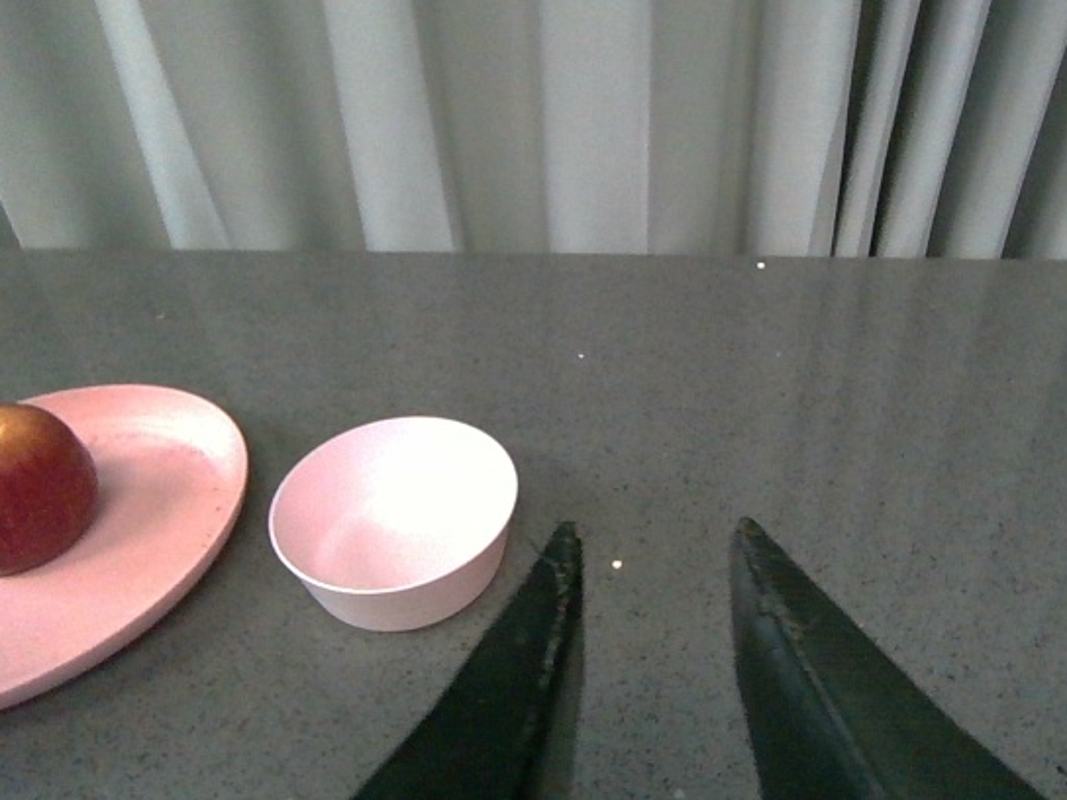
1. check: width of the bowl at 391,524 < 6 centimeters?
nope
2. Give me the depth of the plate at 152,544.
About 41.4 centimeters from the camera.
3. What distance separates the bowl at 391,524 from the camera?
I'd estimate 42.7 centimeters.
